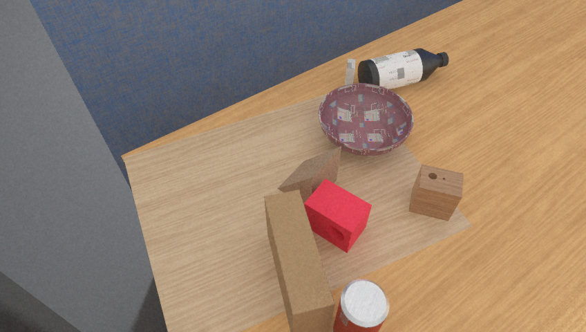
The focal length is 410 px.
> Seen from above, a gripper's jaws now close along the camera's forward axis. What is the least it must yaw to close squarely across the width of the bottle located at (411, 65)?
~19 deg
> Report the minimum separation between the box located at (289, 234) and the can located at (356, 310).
~0.4 centimeters
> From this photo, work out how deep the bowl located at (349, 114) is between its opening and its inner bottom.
~5.0 centimeters
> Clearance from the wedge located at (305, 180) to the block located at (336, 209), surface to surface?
~0.6 centimeters
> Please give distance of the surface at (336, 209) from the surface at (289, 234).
~10.4 centimeters
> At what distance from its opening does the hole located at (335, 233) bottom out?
~1.1 centimeters
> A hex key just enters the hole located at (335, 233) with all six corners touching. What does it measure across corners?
~3.1 centimeters
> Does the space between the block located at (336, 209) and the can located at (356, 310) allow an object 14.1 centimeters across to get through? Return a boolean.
false
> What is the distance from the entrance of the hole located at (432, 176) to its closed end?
~1.0 centimeters
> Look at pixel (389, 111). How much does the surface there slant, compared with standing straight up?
~44 deg
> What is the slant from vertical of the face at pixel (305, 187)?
~0 deg
